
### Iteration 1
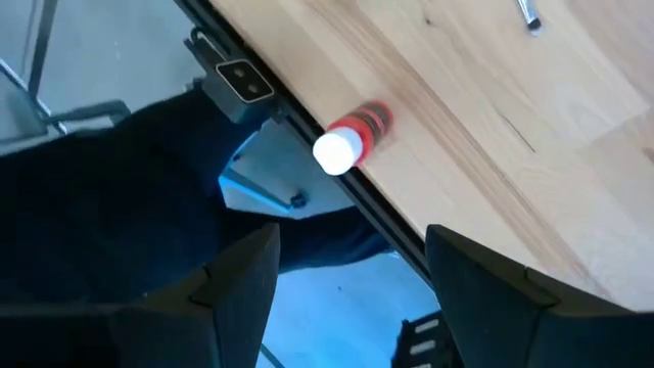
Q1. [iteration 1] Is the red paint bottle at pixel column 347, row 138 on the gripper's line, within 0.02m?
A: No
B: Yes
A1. B


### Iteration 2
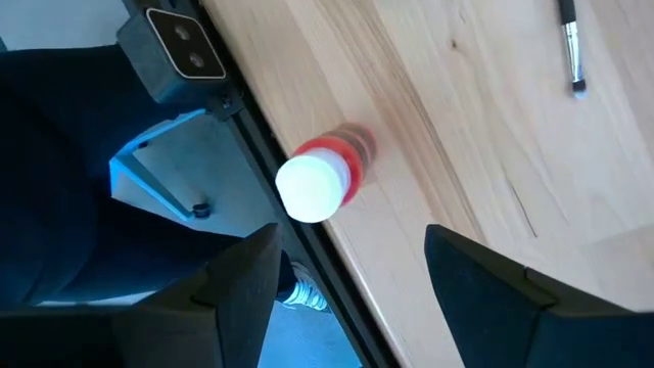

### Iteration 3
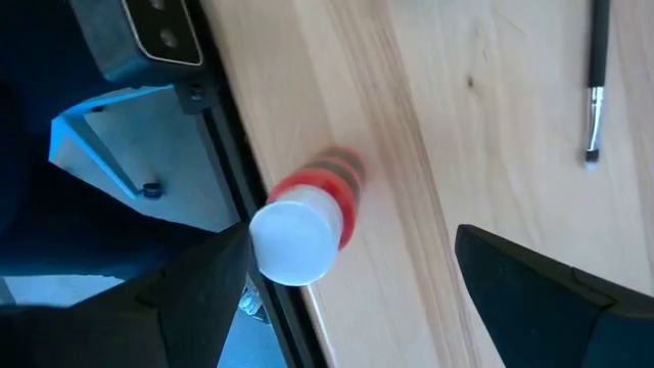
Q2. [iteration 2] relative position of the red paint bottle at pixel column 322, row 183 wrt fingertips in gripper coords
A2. 0.012m to the left, then 0.011m up, then 0.021m forward

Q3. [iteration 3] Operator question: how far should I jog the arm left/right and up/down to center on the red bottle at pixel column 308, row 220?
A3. 0.015m to the left, then 0.012m up

